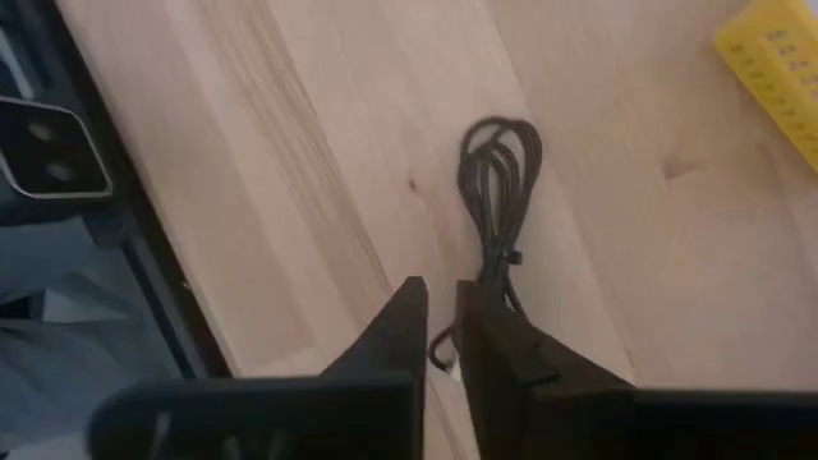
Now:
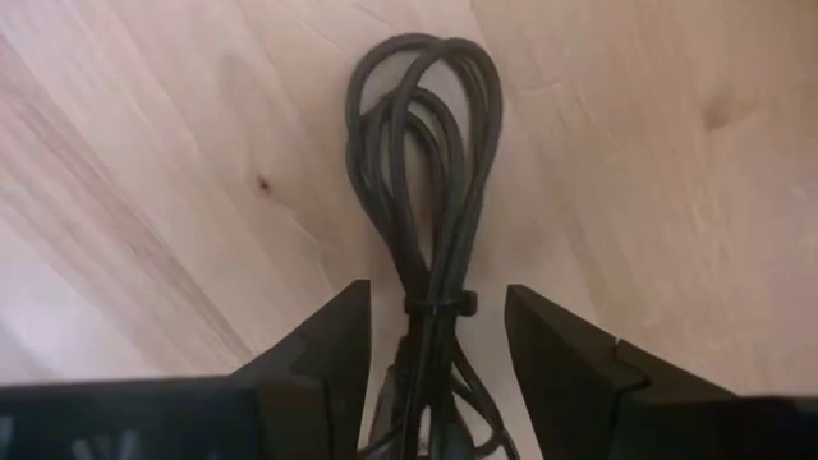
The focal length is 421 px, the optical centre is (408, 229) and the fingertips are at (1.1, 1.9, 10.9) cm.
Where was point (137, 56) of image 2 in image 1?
[365, 117]
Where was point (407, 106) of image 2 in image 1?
[491, 152]
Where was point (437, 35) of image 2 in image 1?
[507, 117]
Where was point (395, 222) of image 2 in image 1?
[481, 212]
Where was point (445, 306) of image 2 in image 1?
[503, 256]
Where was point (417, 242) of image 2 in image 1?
[491, 221]
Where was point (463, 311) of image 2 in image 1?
[513, 261]
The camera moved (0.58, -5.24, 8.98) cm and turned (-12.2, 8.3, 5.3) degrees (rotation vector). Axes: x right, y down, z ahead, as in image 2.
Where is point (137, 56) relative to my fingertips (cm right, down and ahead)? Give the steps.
In image 1: (365, 117)
Lens distortion: small
Corrected for the turn = (365, 117) rotated by (12.2, -8.3, -5.3) degrees = (279, 17)
Parallax in x = 279 - 137 = 142 px
Pixels from centre = 279 - 408 = -129 px
Depth = (focal length * move right - pixels from centre * move ahead) / parallax = (421 * 0.58 - (-129) * 8.98) / 142 = (244.18 - (-1158.42)) / 142 = 1402.6 / 142 = 9.9 cm
Right of the camera = (x - centre x) * depth / focal length = (137 - 408) * 9.9 / 421 = -6.4 cm
Down from the camera = (y - centre y) * depth / focal length = (56 - 229) * 9.9 / 421 = -4.1 cm
From the fingertips = (right, down, depth) - fingertips = (-6.4, -4.1, 9.9) - (1.1, 1.9, 10.9) = (-7.5, -6.0, -1.0) cm
If I closed now, would that point be between the fingertips? no
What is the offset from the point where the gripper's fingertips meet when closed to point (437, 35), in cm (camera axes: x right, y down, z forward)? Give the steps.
In image 1: (507, 117)
Lens distortion: small
Corrected for the turn = (507, 117) rotated by (12.2, -8.3, -5.3) degrees = (434, 11)
Parallax in y = 11 - 35 = -24 px
Pixels from centre = 11 - 229 = -218 px
Depth = (focal length * move down - pixels from centre * move ahead) / parallax = (421 * (-5.24) - (-218) * 8.98) / (-24) = (-2206.04 - (-1957.64)) / (-24) = -248.4 / (-24) = 10.3 cm
Right of the camera = (x - centre x) * depth / focal length = (437 - 408) * 10.3 / 421 = 0.7 cm
Down from the camera = (y - centre y) * depth / focal length = (35 - 229) * 10.3 / 421 = -4.7 cm
From the fingertips = (right, down, depth) - fingertips = (0.7, -4.7, 10.3) - (1.1, 1.9, 10.9) = (-0.4, -6.6, -0.6) cm
If I closed now, would that point be between the fingertips? no
